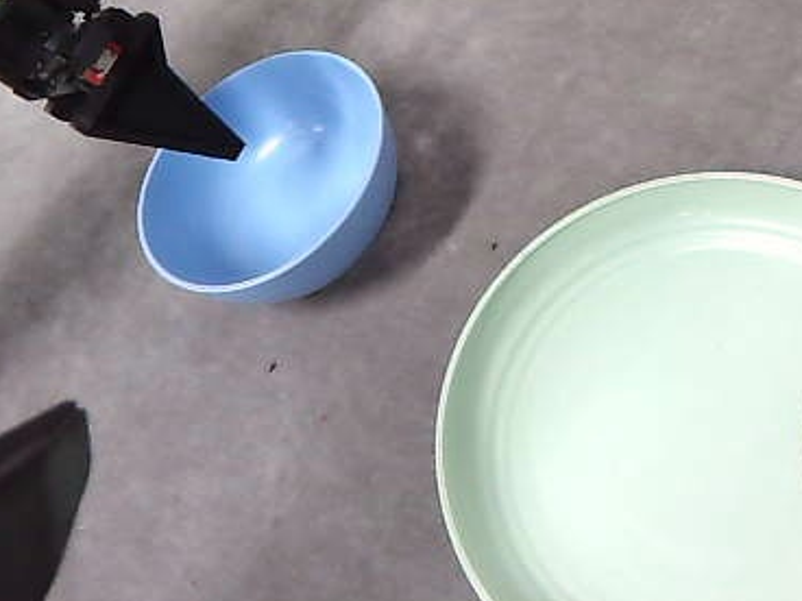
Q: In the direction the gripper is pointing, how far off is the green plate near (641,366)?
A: Around 236 millimeters forward.
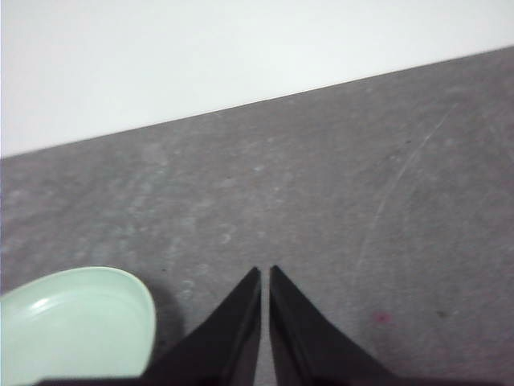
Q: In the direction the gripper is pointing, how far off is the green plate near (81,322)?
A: Around 142 millimeters forward.
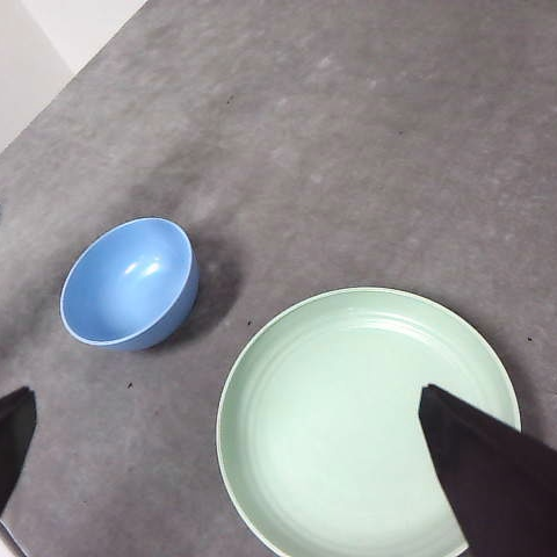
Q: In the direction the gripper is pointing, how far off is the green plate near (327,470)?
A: Around 186 millimeters forward.
